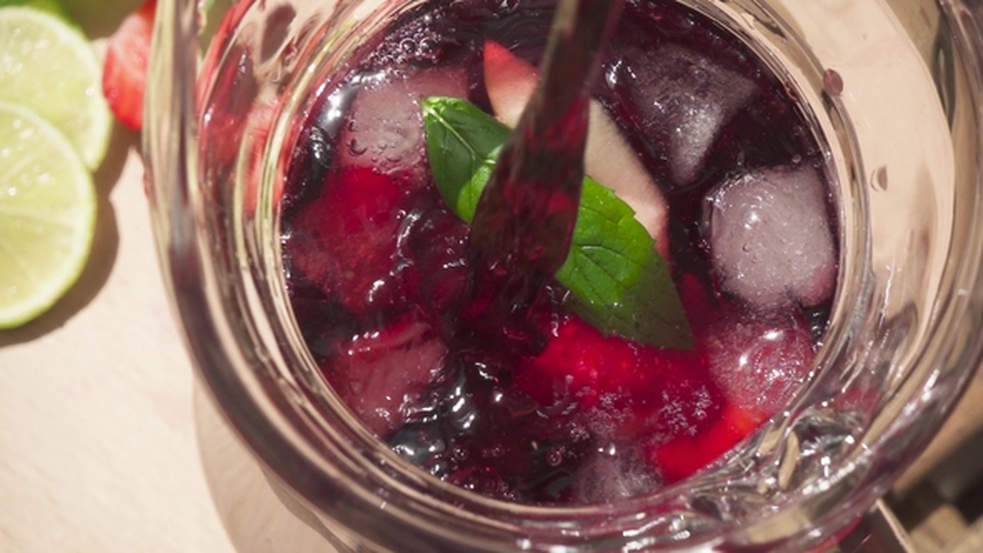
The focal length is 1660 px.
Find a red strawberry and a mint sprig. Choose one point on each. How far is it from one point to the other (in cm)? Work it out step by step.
Red strawberry: at (350, 239), depth ≈ 29.3 cm
Mint sprig: at (597, 237), depth ≈ 29.5 cm
Gap in the image plane ≈ 4.4 cm
Depth gap = 29.5 - 29.3 = 0.2 cm
Straight-line distance = √(gap in the image plane² + depth gap²) = √(4.4² + 0.2²) = 4.4 cm
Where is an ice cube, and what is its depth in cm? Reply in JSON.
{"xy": [772, 237], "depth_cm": 30.5}
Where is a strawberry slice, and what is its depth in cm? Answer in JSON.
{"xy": [598, 142], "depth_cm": 30.3}
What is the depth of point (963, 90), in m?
0.283
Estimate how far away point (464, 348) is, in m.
0.291
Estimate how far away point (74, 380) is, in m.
0.333
